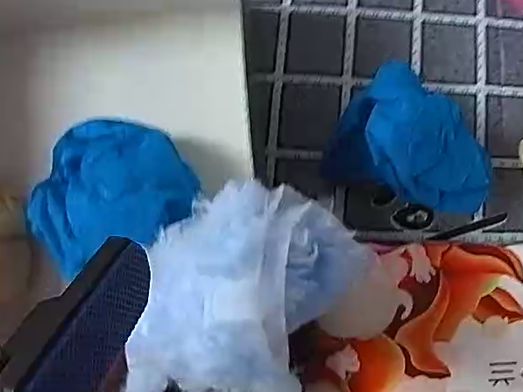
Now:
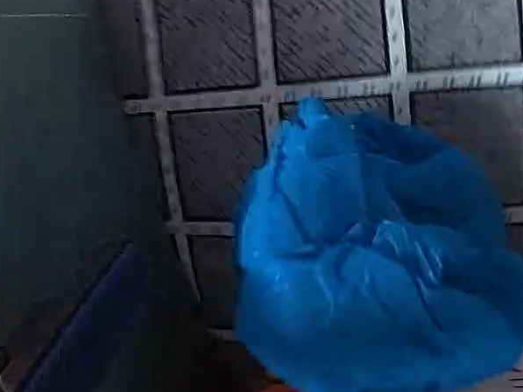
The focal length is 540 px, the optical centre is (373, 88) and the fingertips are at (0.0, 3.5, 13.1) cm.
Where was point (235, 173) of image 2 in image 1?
[316, 121]
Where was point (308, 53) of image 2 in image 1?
[371, 64]
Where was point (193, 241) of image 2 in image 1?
[279, 162]
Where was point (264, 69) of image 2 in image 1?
[346, 68]
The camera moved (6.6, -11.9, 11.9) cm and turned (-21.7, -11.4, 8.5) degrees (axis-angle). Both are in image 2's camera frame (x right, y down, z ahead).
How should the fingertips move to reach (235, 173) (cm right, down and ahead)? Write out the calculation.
In image 1: (316, 121)
Lens distortion: small
With the camera's turn undone = (316, 121) rotated by (21.7, 11.4, -8.5) degrees = (414, -89)
Shift in y = -89 − 173 = -262 px
Pixels from centre = -89 − 88 = -177 px
Depth = (focal length × move down − pixels from centre × move ahead) / shift = (540 × (-11.9) − (-177) × 11.9) / (-262) = (-6426 − (-2106.3)) / (-262) = -4319.7 / (-262) = 16.5 cm
Right of the camera ≈ -4.4 cm
Down from the camera ≈ 2.7 cm
From the fingertips = (right, down, depth) − fingertips = (-4.4, 2.7, 16.5) − (0.0, 3.5, 13.1) = (-4.4, -0.8, 3.4) cm
If I closed now, would that point be between the fingertips? no
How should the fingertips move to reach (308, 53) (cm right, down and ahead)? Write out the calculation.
In image 1: (371, 64)
Lens distortion: small
With the camera's turn undone = (371, 64) rotated by (21.7, 11.4, -8.5) degrees = (465, -166)
Shift in y = -166 − 53 = -219 px
Pixels from centre = -166 − 88 = -254 px
Depth = (focal length × move down − pixels from centre × move ahead) / shift = (540 × (-11.9) − (-254) × 11.9) / (-219) = (-6426 − (-3022.6)) / (-219) = -3403.4 / (-219) = 15.5 cm
Right of the camera = (x − centre x) × depth / focal length = (308 − 373) × 15.5 / 540 = -1.9 cm
Down from the camera = (y − centre y) × depth / focal length = (53 − 88) × 15.5 / 540 = -1.0 cm
From the fingertips = (right, down, depth) − fingertips = (-1.9, -1.0, 15.5) − (0.0, 3.5, 13.1) = (-1.9, -4.5, 2.4) cm
If I closed now, would that point be between the fingertips? no
